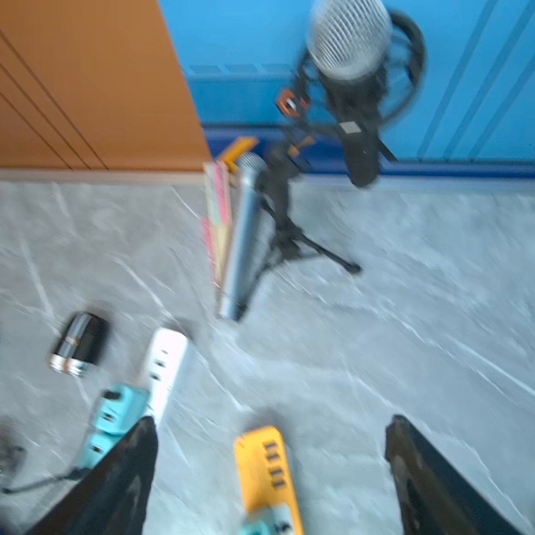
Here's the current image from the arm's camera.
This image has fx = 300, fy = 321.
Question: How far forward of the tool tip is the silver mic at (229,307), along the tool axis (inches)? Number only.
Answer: 9.5

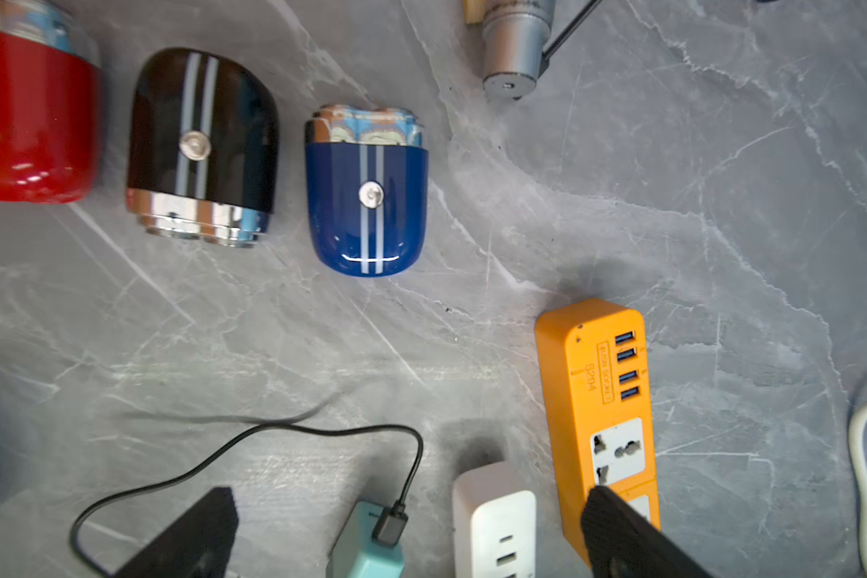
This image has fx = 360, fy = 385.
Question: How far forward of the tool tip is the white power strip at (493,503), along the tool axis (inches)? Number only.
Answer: 2.6

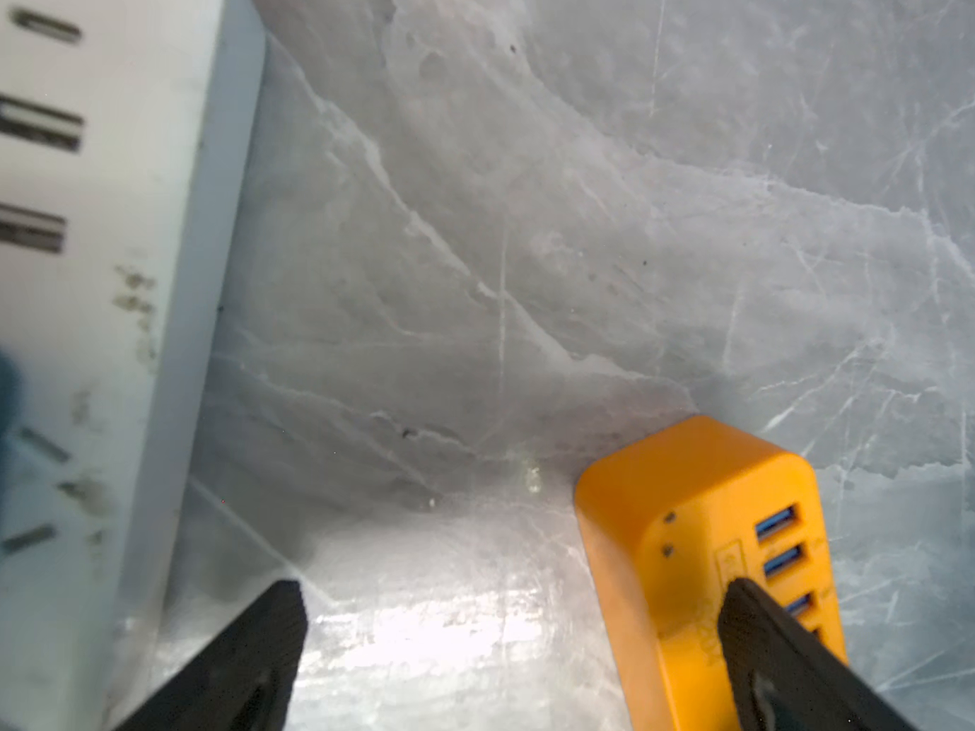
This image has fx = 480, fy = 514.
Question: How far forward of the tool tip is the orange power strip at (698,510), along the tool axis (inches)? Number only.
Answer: 0.5

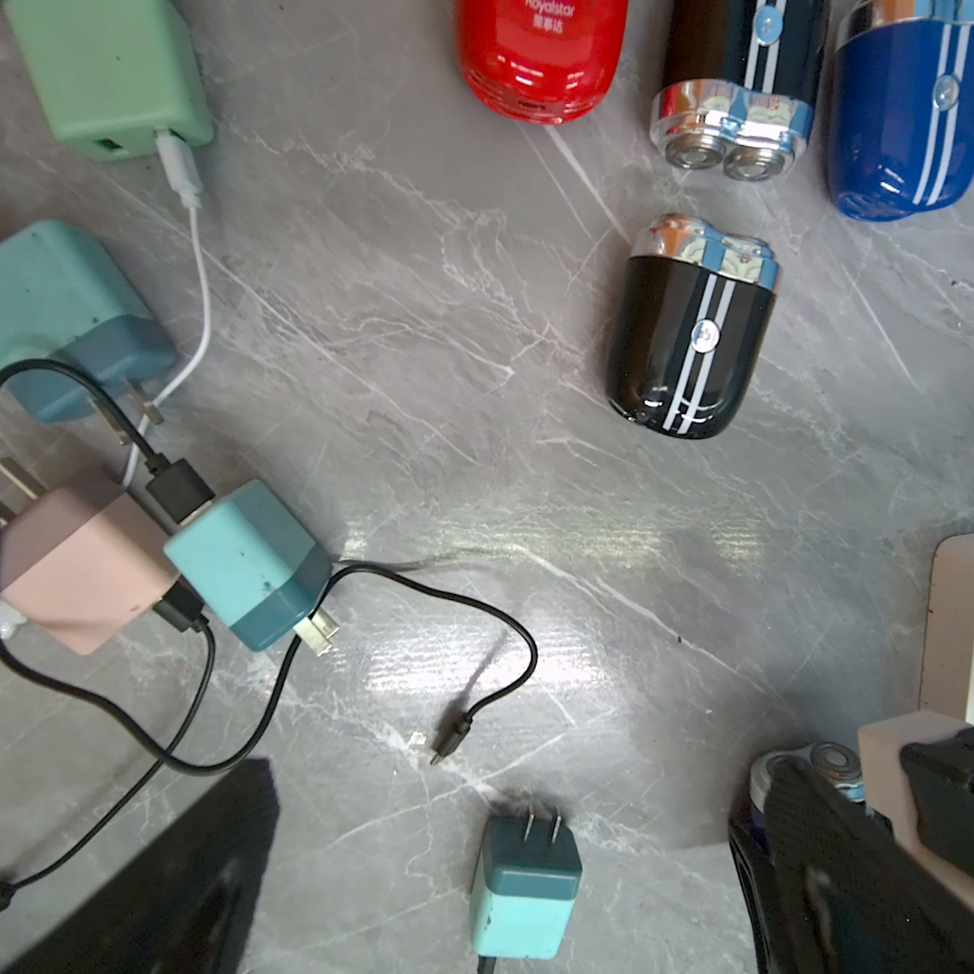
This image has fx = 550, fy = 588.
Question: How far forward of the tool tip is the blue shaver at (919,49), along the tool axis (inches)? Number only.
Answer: 6.5

